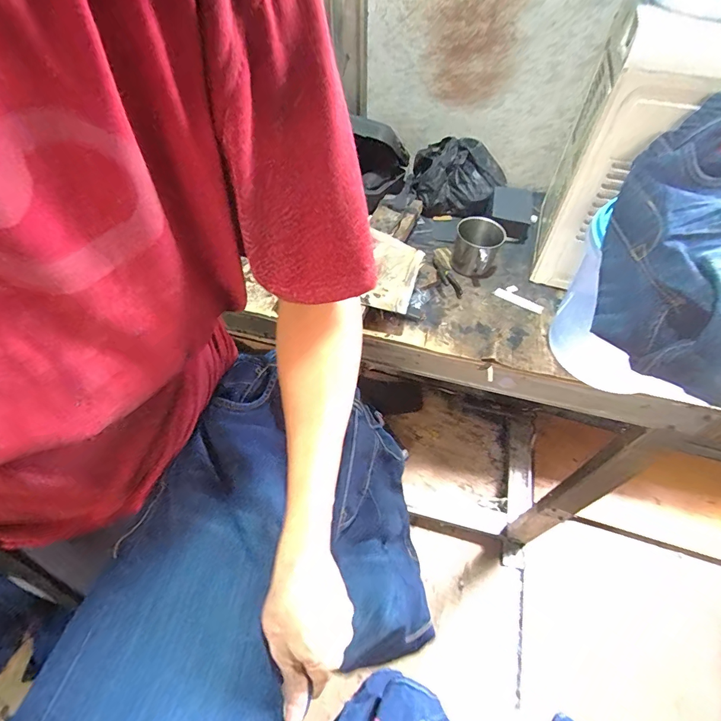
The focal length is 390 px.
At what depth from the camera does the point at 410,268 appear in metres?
0.630

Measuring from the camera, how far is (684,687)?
1.043 m

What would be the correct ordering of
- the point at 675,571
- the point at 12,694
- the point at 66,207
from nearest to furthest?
the point at 66,207 → the point at 12,694 → the point at 675,571

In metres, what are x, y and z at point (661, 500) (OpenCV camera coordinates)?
(1.004, 0.468, 1.291)

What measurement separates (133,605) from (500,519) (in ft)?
3.608

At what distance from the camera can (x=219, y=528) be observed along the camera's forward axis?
39.1 centimetres

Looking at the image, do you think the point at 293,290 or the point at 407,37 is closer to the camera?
the point at 293,290

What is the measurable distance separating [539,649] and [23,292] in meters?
1.395

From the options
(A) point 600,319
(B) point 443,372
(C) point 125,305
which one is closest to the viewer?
(C) point 125,305

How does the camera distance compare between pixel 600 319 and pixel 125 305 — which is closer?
pixel 125 305

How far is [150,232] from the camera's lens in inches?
8.61

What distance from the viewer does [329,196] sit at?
252 mm

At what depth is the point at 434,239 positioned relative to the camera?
2.516 feet

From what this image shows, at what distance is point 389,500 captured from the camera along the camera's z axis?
0.513 metres

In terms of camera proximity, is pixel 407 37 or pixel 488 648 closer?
pixel 407 37

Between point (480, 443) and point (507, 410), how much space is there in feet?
0.564

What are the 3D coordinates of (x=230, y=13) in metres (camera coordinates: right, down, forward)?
(-0.057, -0.153, 0.171)

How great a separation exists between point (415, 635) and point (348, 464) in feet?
0.894

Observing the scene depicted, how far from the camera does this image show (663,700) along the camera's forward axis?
3.372ft

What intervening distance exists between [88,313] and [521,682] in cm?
133.1

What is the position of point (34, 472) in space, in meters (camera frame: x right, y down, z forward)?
(-0.258, 0.088, 0.306)

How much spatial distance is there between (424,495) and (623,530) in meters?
0.638

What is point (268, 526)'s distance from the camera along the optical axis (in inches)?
15.21
